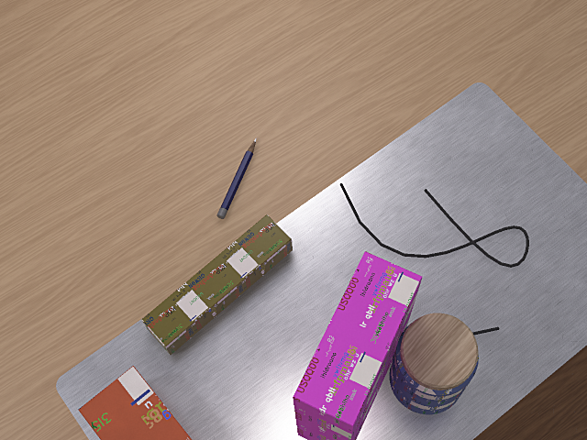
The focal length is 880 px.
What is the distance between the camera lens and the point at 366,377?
0.792 metres

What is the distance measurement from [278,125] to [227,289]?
0.244m

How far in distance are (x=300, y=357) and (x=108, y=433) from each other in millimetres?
230

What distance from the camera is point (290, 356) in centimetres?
100.3

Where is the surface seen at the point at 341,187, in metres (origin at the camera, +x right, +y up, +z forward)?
(0.059, 0.040, 1.083)

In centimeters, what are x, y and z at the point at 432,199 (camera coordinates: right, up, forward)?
(17.0, 2.5, 107.3)

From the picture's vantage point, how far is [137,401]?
916 millimetres

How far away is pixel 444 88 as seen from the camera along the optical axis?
1.140m

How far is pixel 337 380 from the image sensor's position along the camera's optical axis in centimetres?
79.1

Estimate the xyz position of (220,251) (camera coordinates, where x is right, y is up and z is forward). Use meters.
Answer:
(-0.088, -0.038, 1.058)

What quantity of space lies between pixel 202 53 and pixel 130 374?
0.458 meters

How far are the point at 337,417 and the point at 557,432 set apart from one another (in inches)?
45.44

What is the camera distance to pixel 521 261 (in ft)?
3.403

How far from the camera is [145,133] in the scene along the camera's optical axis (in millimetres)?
1126

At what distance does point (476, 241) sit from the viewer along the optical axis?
3.443ft

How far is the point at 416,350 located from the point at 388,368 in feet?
0.396

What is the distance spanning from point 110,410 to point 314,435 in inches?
8.41

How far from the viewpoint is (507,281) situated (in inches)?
40.61
